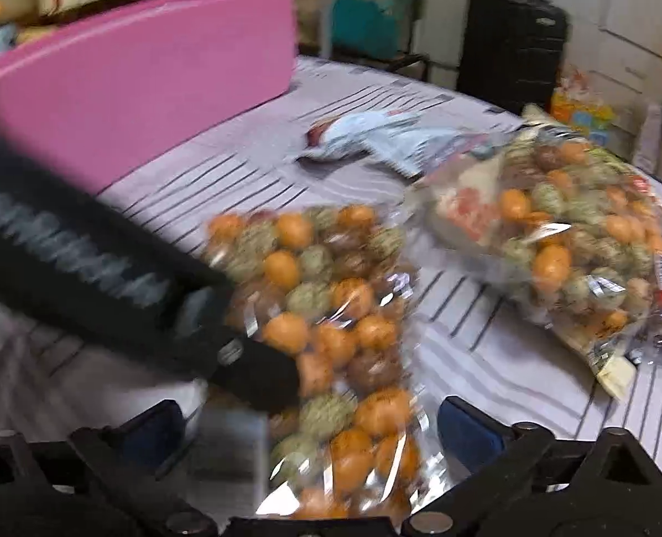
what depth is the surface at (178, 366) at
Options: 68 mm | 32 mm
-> 68 mm
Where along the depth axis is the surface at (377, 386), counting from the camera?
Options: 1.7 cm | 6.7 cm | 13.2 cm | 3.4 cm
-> 13.2 cm
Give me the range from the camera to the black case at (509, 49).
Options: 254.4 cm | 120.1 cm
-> 120.1 cm
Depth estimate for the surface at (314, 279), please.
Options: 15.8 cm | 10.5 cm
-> 15.8 cm
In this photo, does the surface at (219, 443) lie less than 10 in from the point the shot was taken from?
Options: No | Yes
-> Yes
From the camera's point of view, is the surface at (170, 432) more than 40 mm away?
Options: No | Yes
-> Yes
